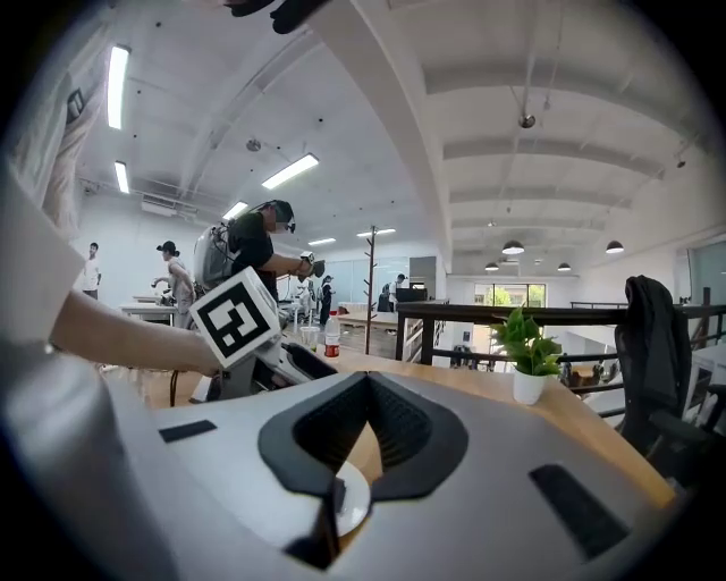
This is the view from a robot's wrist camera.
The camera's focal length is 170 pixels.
(1) Give me the range from the camera to the point at [455, 211]. Give it in m. Just the number.
Solution: 4.46
(2) How much more remote from the camera is the point at [452, 291] than the point at [253, 375]? Give it in m. Just the number.
Solution: 6.16
(3) How far does the point at [228, 373] lie from the point of view of this shot? Give it in m. Just the number.
Solution: 0.12
(4) Estimate how far from the lens the point at [496, 328] is. Give it in m. Just the number.
Solution: 0.46
(5) How far is the point at [395, 157] from me, looking through this camera? Give it in m. Just the number.
Solution: 2.90
(6) Check whether the distance from the camera to the point at [290, 186] is below 9 m. Write 1 for yes and 0 for no.
Solution: 1
(7) How far is the point at [253, 375] from the point at [452, 291]? Give it in m. Just the number.
Solution: 7.08
